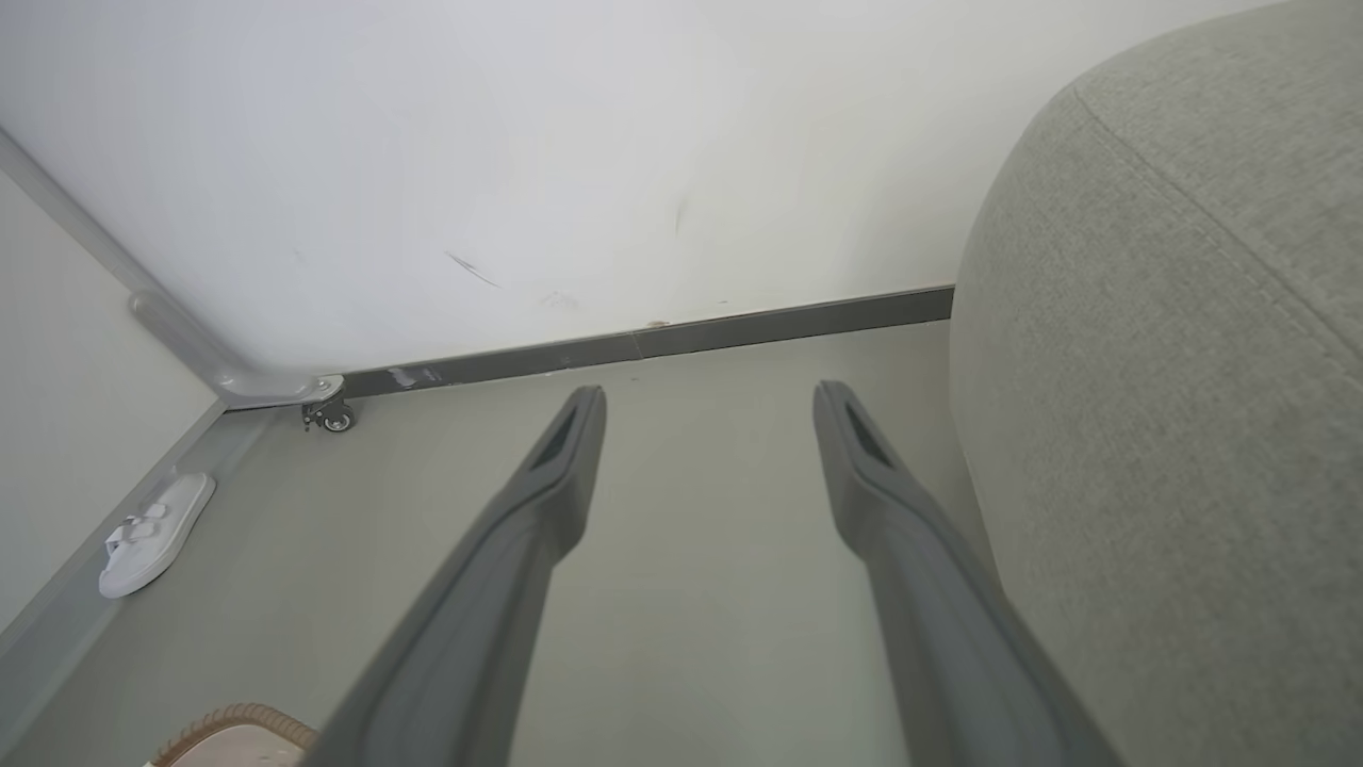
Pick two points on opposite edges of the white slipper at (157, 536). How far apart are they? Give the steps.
Actual size ≈ 6.9 cm
Endpoints: (139, 515), (175, 557)
Apparent size = √((175 − 139)² + (557 − 515)²) = 55 px
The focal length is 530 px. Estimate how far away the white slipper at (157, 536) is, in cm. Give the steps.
Depth = focal length × actual size / apparent size = 530 × 6.9 / 55 = 66.5 cm
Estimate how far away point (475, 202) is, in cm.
55.5
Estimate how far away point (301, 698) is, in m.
0.47
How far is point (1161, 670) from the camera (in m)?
0.14
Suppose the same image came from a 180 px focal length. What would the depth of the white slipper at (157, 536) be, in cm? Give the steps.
Depth = focal length × actual size / apparent size = 180 × 6.9 / 55 = 22.6 cm
